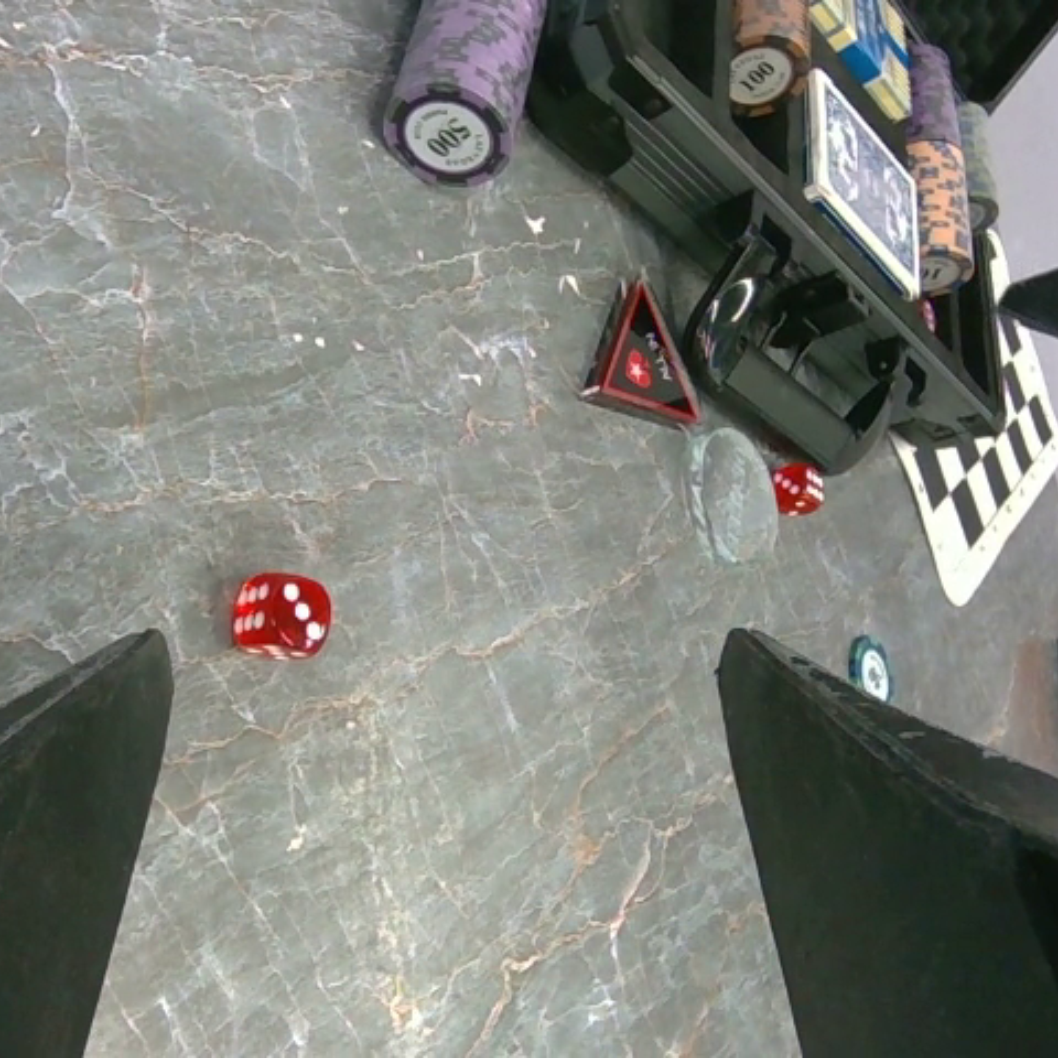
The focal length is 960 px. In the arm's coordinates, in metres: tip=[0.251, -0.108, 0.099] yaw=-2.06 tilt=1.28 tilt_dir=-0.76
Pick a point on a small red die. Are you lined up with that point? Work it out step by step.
Small red die: at (281, 607)
Where the gripper would land if lowered vertically: (175, 707)
Offset right in the picture ≈ 0.017 m
Offset up in the picture ≈ 0.023 m
Picture right, in the arm's axes = (cos(yaw), sin(yaw)) = (cos(-2.06), sin(-2.06)) = (-0.470, -0.883)
Picture up, in the arm's axes = (-sin(yaw), cos(yaw)) = (0.883, -0.470)
Move = offset right × picture right + offset up × picture up = 0.017 × (-0.470, -0.883) + 0.023 × (0.883, -0.470) = (0.012, -0.026) m
Target = tip + move = (0.251, -0.108) + (0.012, -0.026) = (0.263, -0.134) m
Length of the move = √(0.012² + (-0.026)²) = 0.029 m
Lined up (within 0.02 m)? 0.029 ≥ 0.02, so no
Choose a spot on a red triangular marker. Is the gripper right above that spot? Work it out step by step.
Red triangular marker: at (638, 386)
Where the gripper would land if lowered vertically: (175, 707)
Offset right in the picture ≈ 0.169 m
Offset up in the picture ≈ 0.130 m
Picture right, in the arm's axes = (cos(yaw), sin(yaw)) = (cos(-2.06), sin(-2.06)) = (-0.470, -0.883)
Picture up, in the arm's axes = (-sin(yaw), cos(yaw)) = (0.883, -0.470)
Move = offset right × picture right + offset up × picture up = 0.169 × (-0.470, -0.883) + 0.130 × (0.883, -0.470) = (0.035, -0.210) m
Target = tip + move = (0.251, -0.108) + (0.035, -0.210) = (0.286, -0.318) m
Length of the move = √(0.035² + (-0.210)²) = 0.213 m
Lined up (within 0.02 m)? 0.213 ≥ 0.02, so no
